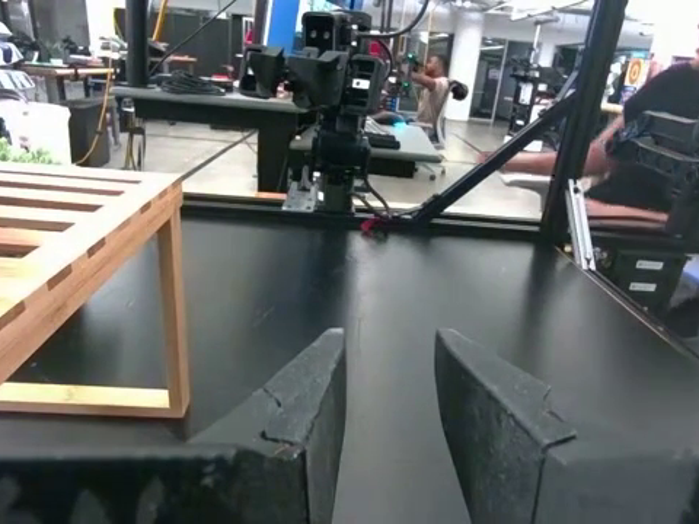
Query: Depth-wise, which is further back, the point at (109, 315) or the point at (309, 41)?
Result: Probably the point at (309, 41).
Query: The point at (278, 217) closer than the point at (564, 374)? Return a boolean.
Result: false
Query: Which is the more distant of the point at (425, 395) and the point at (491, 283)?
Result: The point at (491, 283) lies farther out.
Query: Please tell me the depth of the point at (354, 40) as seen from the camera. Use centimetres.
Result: 60.9 cm, roughly.
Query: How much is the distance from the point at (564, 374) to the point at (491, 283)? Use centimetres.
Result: They're about 19.7 cm apart.
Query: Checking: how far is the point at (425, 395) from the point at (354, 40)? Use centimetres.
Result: It's about 46.0 cm.
